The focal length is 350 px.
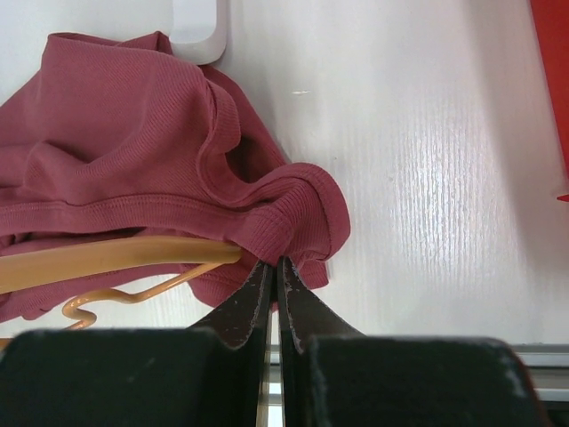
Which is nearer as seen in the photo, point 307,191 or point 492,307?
point 307,191

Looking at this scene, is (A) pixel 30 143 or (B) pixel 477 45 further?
(A) pixel 30 143

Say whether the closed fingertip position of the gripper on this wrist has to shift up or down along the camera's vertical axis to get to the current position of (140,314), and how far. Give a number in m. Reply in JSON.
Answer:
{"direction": "down", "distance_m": 0.057}

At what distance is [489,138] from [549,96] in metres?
0.038

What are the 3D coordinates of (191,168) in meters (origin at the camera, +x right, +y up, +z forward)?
(-0.050, 0.026, 0.188)

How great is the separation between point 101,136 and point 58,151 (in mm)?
27

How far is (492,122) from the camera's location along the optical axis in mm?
207

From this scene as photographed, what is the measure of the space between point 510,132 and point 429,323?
0.428 ft

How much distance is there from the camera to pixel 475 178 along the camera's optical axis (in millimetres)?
213

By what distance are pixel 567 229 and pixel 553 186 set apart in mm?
28

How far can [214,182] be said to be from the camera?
188mm

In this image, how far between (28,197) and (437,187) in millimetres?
265

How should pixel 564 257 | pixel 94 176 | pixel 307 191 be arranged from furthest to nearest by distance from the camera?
pixel 564 257 > pixel 94 176 > pixel 307 191

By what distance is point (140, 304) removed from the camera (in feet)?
0.887

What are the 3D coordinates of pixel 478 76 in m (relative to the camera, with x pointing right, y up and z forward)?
(0.115, 0.083, 0.204)

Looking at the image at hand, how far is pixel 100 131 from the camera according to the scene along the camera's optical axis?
20.3 centimetres

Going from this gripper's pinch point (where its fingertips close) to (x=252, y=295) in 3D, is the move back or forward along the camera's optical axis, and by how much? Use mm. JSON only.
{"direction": "back", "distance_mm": 51}

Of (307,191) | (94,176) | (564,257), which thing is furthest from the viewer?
(564,257)

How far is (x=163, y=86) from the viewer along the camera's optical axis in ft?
0.564

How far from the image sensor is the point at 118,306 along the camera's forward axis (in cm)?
27.5

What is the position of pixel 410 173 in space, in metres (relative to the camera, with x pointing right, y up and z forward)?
(0.080, 0.027, 0.220)

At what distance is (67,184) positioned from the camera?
19.1cm

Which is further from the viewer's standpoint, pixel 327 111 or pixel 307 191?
pixel 327 111

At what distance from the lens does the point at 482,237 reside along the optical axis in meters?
0.218

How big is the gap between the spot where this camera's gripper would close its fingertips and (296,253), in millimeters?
16

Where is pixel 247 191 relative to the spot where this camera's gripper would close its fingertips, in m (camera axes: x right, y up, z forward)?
(-0.015, 0.033, 0.033)

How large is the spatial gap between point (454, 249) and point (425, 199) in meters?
0.037
